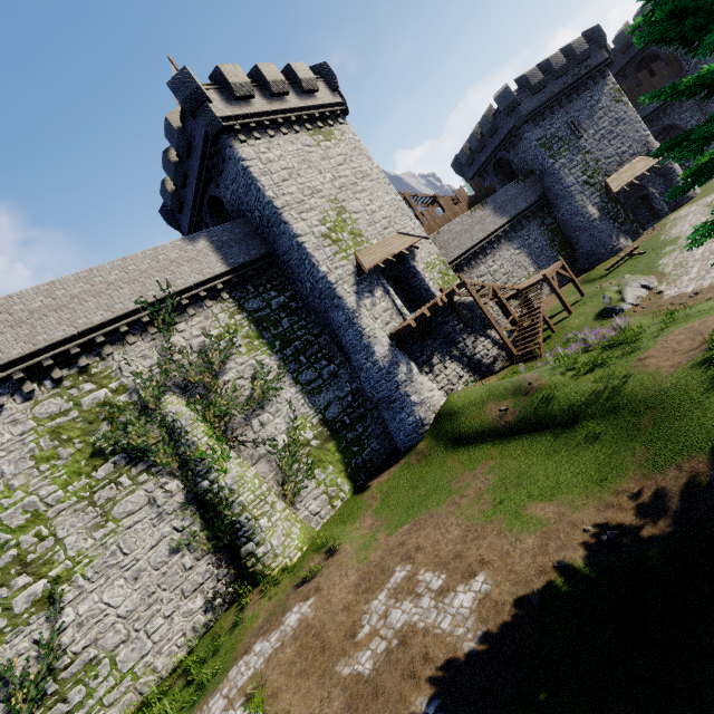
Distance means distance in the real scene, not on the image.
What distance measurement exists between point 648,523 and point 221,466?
581 inches

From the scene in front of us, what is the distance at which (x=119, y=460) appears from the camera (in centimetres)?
1484

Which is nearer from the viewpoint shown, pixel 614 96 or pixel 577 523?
pixel 577 523

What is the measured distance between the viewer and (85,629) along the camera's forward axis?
12805 millimetres

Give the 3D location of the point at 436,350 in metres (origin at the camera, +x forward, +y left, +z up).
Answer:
(22.33, -4.99, 0.38)

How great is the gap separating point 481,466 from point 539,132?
30813 mm

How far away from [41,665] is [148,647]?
10.4 ft

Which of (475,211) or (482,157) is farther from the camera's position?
(482,157)

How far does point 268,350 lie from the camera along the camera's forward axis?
19.6 metres

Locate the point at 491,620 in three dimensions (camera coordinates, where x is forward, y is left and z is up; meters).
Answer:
(8.07, -3.04, -5.96)

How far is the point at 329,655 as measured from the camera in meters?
10.1

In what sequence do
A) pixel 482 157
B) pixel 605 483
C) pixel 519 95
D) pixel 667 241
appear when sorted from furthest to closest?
pixel 482 157 > pixel 519 95 > pixel 667 241 > pixel 605 483

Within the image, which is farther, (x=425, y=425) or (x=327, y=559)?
(x=425, y=425)

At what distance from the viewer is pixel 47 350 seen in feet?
47.4

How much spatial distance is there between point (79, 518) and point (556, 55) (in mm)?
44944

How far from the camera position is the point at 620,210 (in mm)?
31500

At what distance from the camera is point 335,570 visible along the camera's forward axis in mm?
13219

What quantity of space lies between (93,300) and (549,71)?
38489mm

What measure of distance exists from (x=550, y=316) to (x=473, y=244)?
830cm

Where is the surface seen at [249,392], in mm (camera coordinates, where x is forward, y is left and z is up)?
(18391, 5546, -1810)

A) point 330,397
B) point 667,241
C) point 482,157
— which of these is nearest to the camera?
point 330,397

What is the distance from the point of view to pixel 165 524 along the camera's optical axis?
14.9 metres

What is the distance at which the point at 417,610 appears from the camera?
31.7ft
